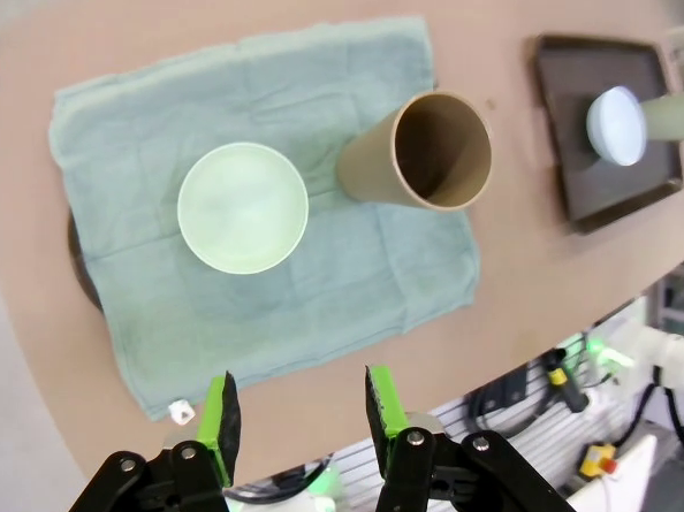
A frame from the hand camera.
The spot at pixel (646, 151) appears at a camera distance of 23 in.
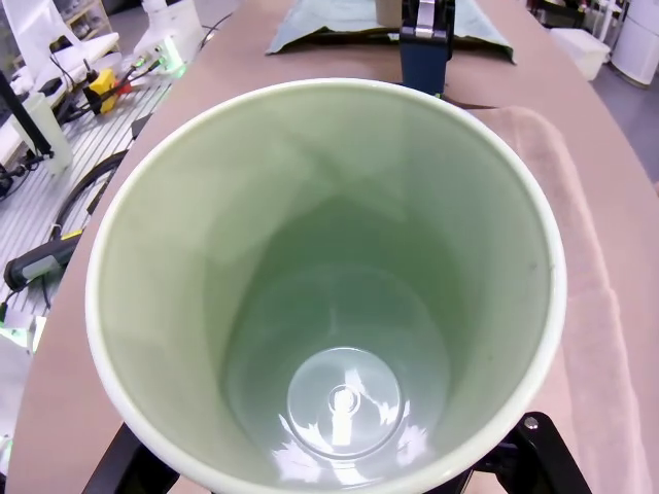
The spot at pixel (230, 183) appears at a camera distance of 4 in.
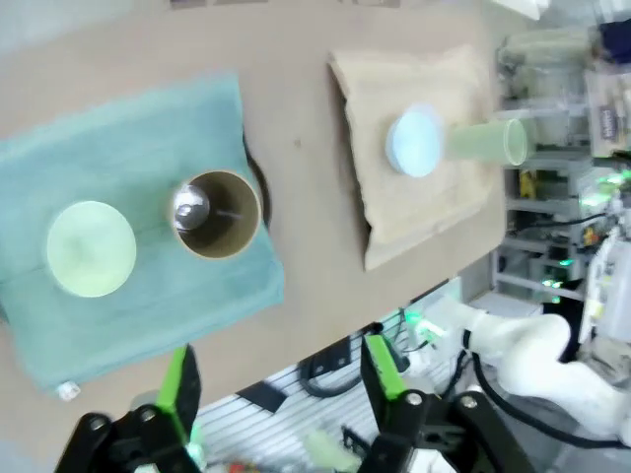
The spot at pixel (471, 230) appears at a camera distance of 31 in.
